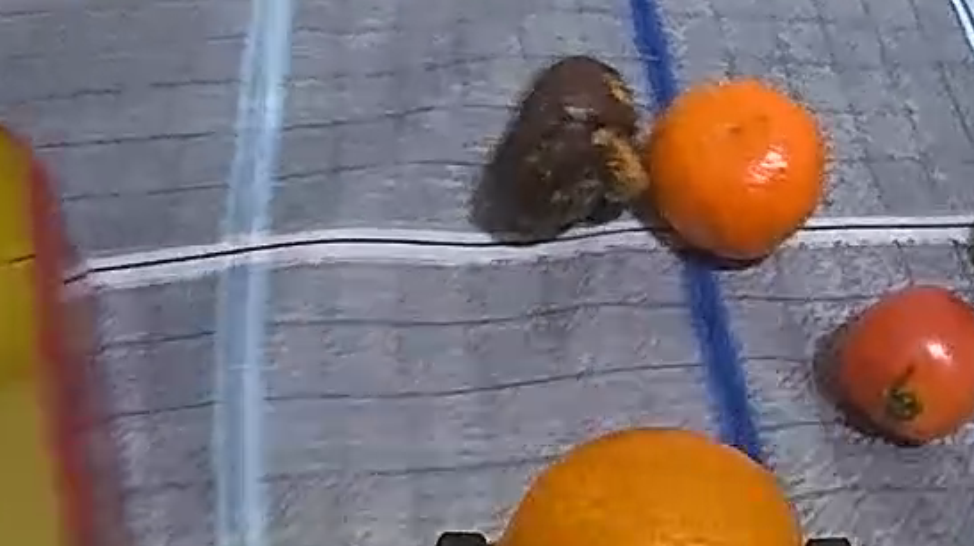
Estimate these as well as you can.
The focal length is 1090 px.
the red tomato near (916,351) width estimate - 32 mm
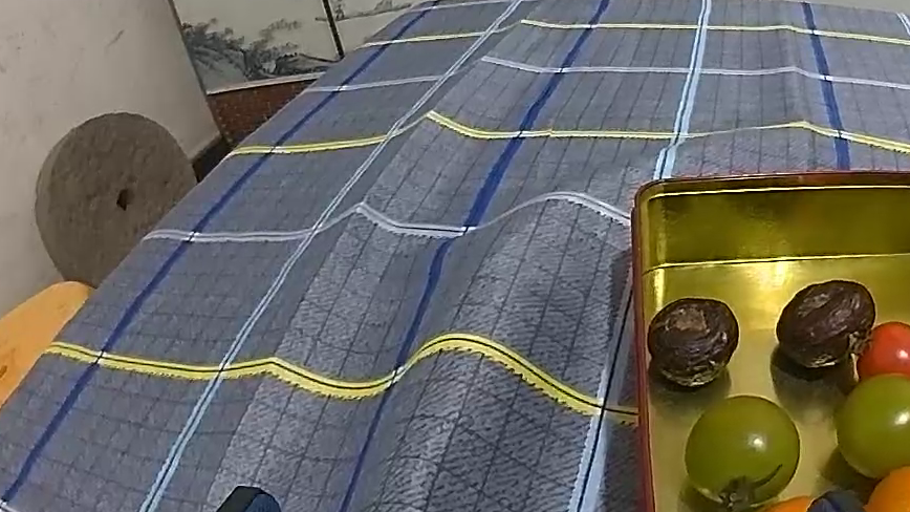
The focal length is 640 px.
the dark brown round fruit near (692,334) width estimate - 33 mm
